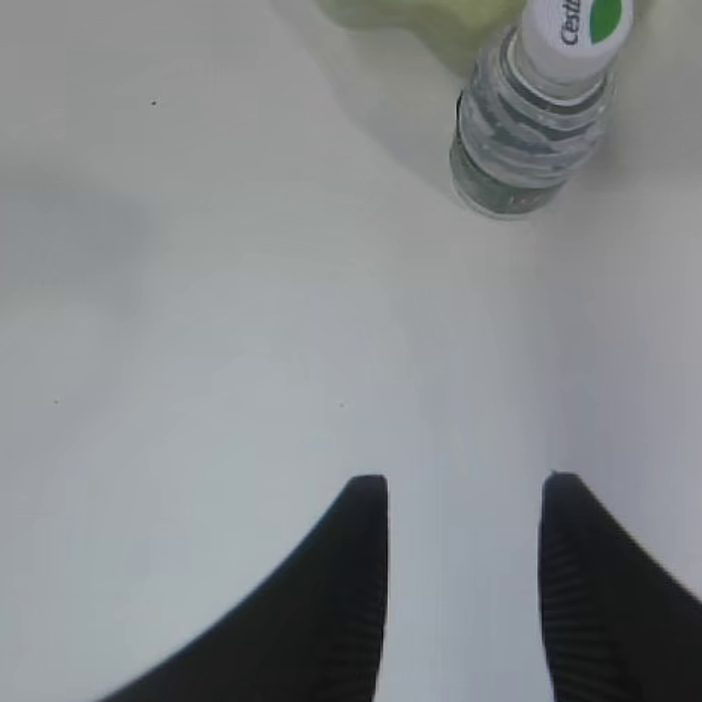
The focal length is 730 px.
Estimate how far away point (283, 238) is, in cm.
39.0
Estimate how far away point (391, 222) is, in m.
0.393
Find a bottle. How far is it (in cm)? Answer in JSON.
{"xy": [536, 96], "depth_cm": 25.2}
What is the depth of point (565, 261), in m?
0.396
